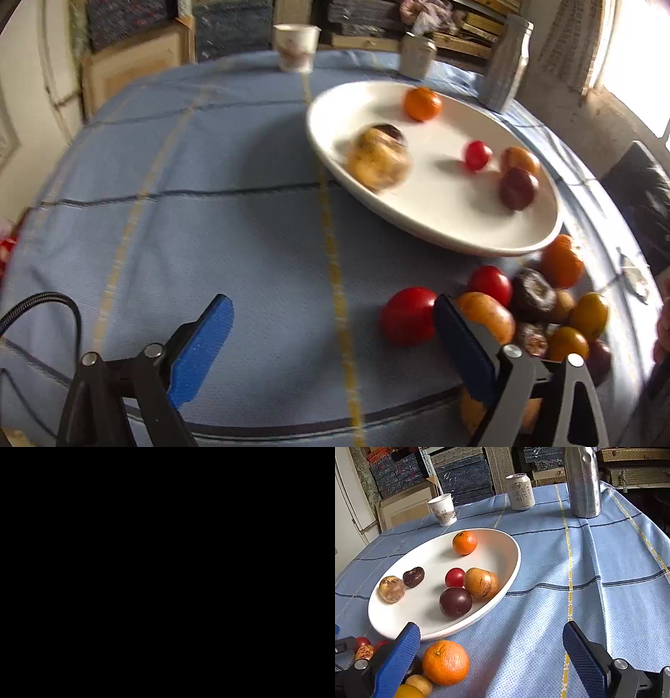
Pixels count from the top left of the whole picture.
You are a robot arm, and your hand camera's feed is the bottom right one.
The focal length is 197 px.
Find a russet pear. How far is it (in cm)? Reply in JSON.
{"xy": [481, 582], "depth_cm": 22.7}
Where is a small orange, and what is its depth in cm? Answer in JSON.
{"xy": [464, 543], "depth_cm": 34.1}
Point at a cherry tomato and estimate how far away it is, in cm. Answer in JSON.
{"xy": [455, 577], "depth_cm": 26.9}
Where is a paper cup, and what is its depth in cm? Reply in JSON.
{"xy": [443, 509], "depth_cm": 52.3}
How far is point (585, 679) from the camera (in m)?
0.077
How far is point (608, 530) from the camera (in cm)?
30.7
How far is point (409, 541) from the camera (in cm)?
54.5
